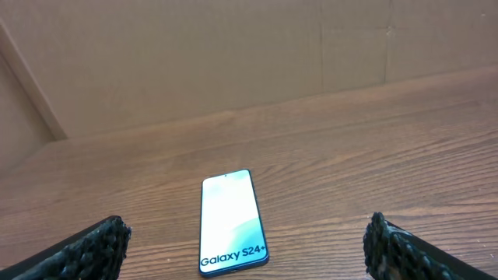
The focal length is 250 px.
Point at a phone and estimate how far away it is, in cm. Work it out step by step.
Location: (232, 242)
Endpoints: (200, 229), (259, 215)
Span in pixels = sqrt((259 - 200)^2 + (229 - 215)^2) = 61 px
Actual span: about 7.4 cm
Distance from the camera = focal length * actual span / span in pixels = 250 * 7.4 / 61 = 30.3 cm
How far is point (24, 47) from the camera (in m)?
0.555
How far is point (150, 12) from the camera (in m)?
0.523
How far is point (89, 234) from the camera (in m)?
0.075
